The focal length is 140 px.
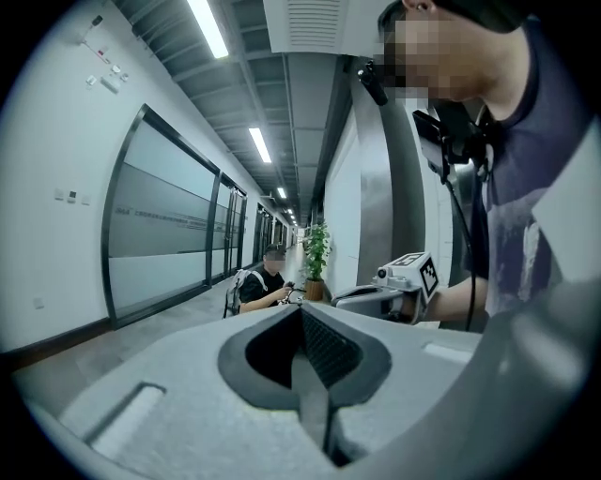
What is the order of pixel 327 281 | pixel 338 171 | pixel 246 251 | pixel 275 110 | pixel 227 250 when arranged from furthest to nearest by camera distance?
pixel 246 251
pixel 227 250
pixel 327 281
pixel 338 171
pixel 275 110

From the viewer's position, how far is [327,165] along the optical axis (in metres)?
3.443

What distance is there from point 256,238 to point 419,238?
4674mm

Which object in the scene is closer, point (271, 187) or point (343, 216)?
point (343, 216)

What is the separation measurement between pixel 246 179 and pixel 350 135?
3474 millimetres

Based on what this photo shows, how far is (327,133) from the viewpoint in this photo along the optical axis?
232.1 centimetres

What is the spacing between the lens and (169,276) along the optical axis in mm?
1683

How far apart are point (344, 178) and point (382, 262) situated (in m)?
1.962

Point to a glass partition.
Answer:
[169, 225]

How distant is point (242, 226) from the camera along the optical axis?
4010mm

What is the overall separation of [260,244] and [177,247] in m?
3.038

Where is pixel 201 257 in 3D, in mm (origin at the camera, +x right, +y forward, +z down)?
(-1965, 2485, 408)

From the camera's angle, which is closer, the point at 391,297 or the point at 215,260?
the point at 391,297

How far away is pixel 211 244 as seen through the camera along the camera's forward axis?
2738 mm

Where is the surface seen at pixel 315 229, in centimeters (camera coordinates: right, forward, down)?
(31.0, 274.5, -15.3)

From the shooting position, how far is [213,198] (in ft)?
8.848

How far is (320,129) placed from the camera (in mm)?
1974

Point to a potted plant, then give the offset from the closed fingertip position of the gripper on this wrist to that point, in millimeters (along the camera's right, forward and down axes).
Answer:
[317,252], offset (331, 2566, 246)

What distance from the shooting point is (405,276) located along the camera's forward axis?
0.196 meters
